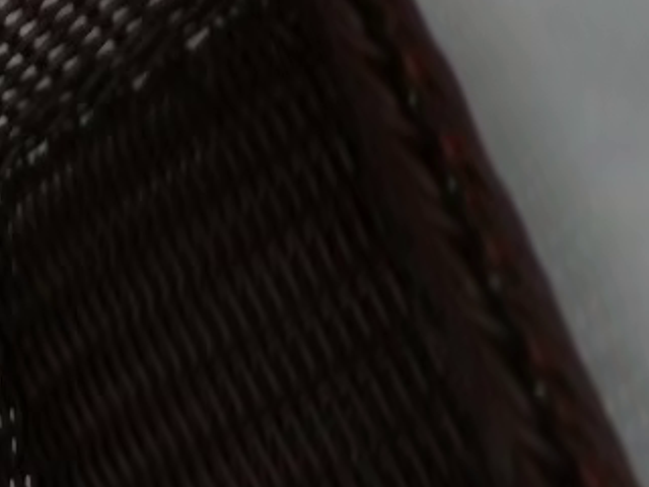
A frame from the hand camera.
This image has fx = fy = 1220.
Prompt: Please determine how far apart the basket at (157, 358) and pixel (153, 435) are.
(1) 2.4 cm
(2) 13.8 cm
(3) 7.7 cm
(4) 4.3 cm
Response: 1

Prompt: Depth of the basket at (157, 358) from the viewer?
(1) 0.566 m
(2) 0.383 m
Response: 2

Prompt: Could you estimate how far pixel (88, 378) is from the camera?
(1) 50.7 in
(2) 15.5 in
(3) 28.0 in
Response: 2

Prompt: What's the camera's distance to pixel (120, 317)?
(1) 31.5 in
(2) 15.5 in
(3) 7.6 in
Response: 2

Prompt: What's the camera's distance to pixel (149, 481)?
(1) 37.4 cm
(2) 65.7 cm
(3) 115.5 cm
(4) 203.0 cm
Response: 1

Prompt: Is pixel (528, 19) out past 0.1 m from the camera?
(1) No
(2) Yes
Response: 2

